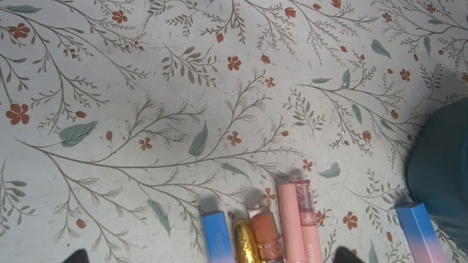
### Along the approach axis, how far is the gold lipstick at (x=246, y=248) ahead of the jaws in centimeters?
7.9 cm

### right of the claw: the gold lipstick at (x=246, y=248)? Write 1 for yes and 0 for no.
1

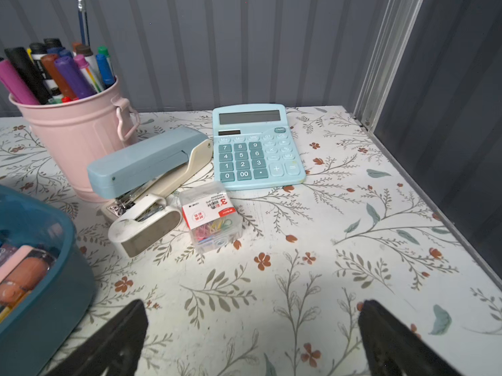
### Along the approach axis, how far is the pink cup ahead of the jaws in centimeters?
15.8 cm

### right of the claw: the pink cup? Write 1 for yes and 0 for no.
0

